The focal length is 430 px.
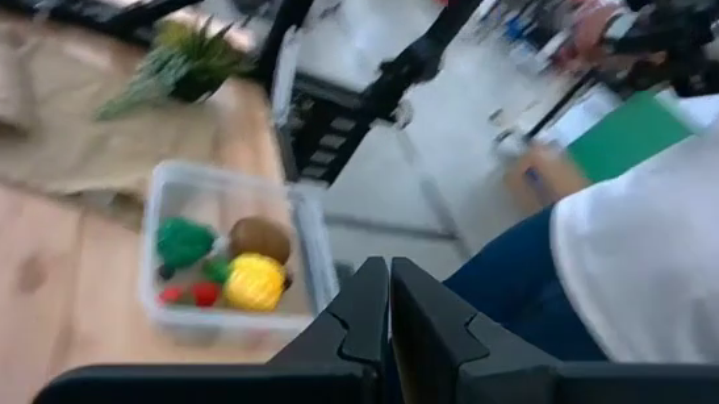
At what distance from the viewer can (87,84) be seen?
51.9 cm

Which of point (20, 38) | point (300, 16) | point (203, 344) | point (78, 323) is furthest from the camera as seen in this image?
point (300, 16)

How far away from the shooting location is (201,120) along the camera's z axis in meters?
0.582

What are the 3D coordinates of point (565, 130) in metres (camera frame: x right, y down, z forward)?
(1.940, -0.667, 4.008)

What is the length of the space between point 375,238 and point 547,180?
163.5cm

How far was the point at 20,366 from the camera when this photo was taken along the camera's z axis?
29.3 centimetres

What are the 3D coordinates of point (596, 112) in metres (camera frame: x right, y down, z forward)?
(2.238, -0.845, 4.027)

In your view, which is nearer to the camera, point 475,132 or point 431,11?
point 475,132

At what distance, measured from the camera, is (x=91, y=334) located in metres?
0.330

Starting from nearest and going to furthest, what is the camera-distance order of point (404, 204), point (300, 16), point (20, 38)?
point (20, 38) → point (300, 16) → point (404, 204)

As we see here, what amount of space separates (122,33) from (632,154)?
3.348m

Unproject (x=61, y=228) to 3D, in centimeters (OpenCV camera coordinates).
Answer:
(-26.8, 2.4, 37.7)

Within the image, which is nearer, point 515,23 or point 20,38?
point 20,38

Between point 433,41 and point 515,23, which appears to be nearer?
point 433,41

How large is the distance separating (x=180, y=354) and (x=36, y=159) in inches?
9.52

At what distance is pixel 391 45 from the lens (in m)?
4.212

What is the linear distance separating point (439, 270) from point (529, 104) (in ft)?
10.733

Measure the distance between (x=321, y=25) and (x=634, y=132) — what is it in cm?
259.1

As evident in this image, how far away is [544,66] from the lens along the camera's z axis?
16.409ft

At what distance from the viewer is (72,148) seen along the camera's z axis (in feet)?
1.446

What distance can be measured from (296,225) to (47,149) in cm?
26.2

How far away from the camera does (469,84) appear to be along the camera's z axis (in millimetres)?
4863

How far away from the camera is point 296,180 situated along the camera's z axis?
612 millimetres
